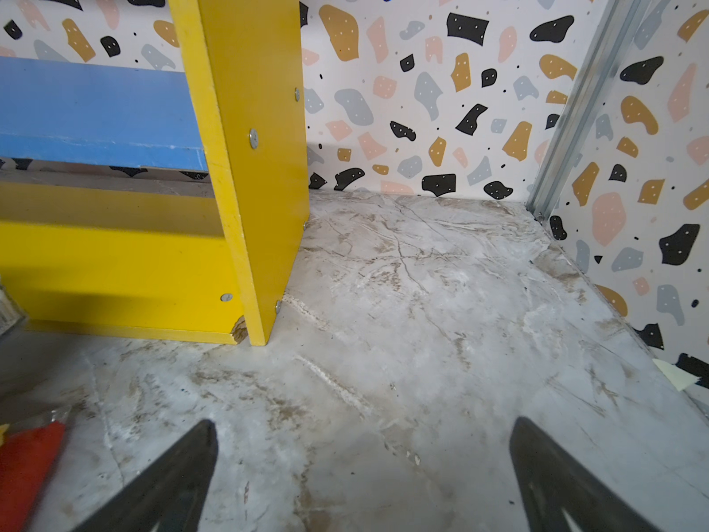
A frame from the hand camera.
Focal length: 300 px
Question: Along the viewing direction, how far away is the surface at column 13, row 231 (inches)? Digits only.
Answer: 12.4

Question: Which one is more in the foreground, the surface at column 675, row 182 or the surface at column 52, row 455?
Answer: surface at column 52, row 455

Question: Let me know the depth of the surface at column 498, row 249. [inches] Digits only.
Answer: 13.9

Question: Camera-to-surface at column 599, row 137 range (inches)? Digits only.
Answer: 15.3

Question: What's the distance to the surface at column 132, row 209 from the camera position (inches)? Digits only.
Answer: 14.0

